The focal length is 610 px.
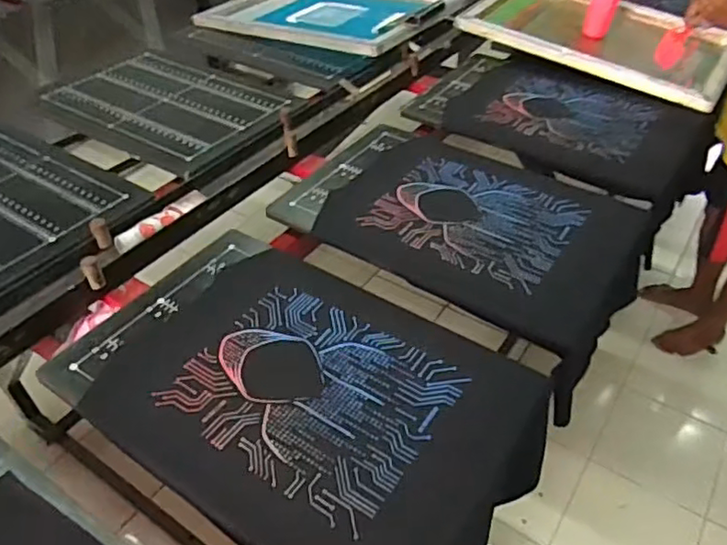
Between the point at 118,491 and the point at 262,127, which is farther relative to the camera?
the point at 118,491

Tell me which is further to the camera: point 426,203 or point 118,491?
point 118,491

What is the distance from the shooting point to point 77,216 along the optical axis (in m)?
1.175

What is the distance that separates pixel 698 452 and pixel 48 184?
204.7 cm

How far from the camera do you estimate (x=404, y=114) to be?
5.130ft

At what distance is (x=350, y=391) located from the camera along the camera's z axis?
84.3 centimetres

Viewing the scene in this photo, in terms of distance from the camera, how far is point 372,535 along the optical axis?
69.9 centimetres

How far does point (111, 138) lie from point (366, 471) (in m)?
1.038

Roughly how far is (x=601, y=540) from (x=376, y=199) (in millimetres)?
1114

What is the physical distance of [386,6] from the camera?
217.9 centimetres

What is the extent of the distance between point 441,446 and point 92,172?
972 millimetres

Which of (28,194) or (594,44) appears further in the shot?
(594,44)

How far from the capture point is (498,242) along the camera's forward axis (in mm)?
1102

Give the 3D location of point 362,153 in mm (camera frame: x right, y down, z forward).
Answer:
(-3, -259, 1341)

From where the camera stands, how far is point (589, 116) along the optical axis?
1.503m

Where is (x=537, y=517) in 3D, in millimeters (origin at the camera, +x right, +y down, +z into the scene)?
(473, 667, 1670)

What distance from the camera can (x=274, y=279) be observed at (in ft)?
3.461

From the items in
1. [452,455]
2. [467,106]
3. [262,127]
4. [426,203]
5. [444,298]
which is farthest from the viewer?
[467,106]

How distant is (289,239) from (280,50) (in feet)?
3.032

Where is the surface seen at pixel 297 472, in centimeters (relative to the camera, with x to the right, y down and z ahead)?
(-8.0, 24.5, 75.2)

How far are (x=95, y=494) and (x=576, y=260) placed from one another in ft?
4.561

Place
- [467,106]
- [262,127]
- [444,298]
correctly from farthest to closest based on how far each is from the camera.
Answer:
[467,106]
[262,127]
[444,298]

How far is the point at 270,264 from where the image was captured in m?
1.073
